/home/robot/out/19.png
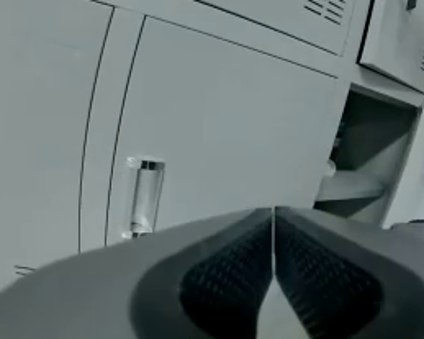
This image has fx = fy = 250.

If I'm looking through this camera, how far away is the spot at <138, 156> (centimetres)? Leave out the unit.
27.8
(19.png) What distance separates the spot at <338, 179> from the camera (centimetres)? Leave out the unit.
54.2
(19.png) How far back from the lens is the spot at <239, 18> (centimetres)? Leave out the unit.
23.5
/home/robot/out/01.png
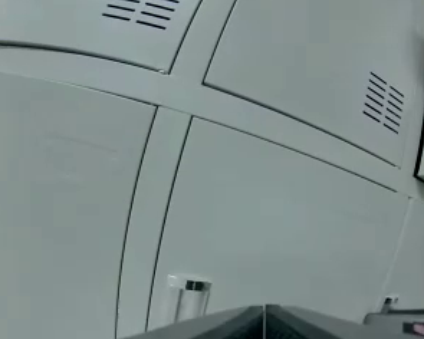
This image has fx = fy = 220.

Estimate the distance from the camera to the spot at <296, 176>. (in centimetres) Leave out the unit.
20.4
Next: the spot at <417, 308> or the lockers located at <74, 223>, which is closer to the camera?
lockers located at <74, 223>
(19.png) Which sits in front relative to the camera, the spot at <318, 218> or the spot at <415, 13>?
spot at <318, 218>
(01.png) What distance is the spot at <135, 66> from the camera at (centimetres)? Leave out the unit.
19.3
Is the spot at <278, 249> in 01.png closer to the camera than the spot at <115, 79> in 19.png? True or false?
true
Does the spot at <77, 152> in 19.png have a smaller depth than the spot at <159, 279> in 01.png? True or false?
false
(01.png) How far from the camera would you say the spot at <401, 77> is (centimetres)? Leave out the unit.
21.9
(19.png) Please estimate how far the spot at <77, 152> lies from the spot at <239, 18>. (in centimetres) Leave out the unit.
22.7
